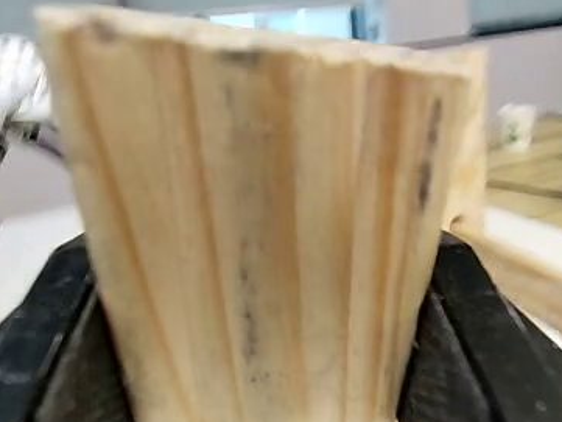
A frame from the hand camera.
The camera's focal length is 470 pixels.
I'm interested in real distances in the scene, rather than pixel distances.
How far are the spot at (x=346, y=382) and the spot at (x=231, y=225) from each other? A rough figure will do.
Approximately 1 inch

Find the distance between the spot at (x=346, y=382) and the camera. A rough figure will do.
Approximately 3 inches

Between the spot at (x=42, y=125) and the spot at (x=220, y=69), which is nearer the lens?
The spot at (x=220, y=69)

